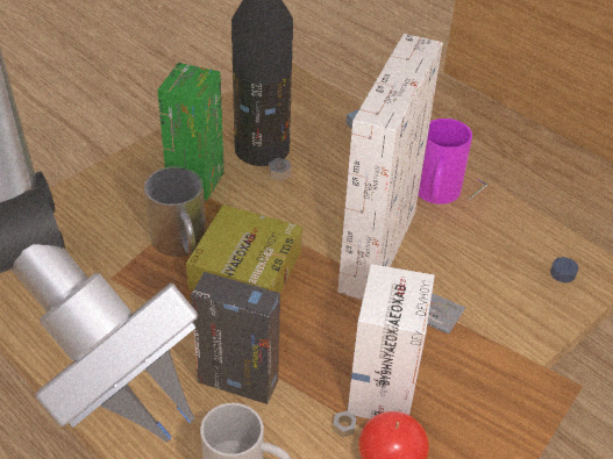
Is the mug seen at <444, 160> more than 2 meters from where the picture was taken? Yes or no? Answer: no
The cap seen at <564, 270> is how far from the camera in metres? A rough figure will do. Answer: 1.3
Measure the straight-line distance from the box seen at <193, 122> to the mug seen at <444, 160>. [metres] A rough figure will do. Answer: 0.4
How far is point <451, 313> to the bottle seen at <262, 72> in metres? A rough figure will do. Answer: 0.4
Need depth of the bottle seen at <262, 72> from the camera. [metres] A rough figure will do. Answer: 1.3
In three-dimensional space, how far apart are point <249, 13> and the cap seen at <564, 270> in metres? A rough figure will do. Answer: 0.6
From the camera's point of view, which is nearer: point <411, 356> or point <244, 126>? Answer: point <411, 356>
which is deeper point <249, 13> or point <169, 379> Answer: point <249, 13>
